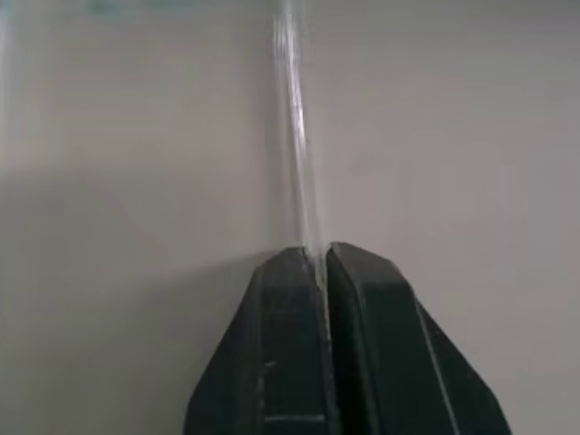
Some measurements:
### what depth is the spot at column 22, row 237 at
Use centimeters.
It's about 10.6 centimetres away.

### What's the z-distance of the spot at column 275, row 341 from the camera? Use centimeters.
It's roughly 6.8 centimetres from the lens.

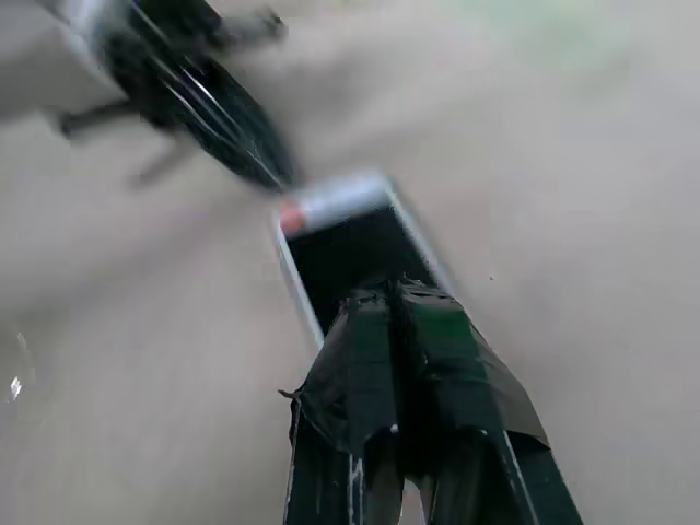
### what depth is the spot at column 102, row 34 at
Use centimeters.
It's about 17.6 centimetres away.

### What's the z-distance of the spot at column 391, row 168 from the camera? Use centimeters.
It's roughly 20.7 centimetres from the lens.

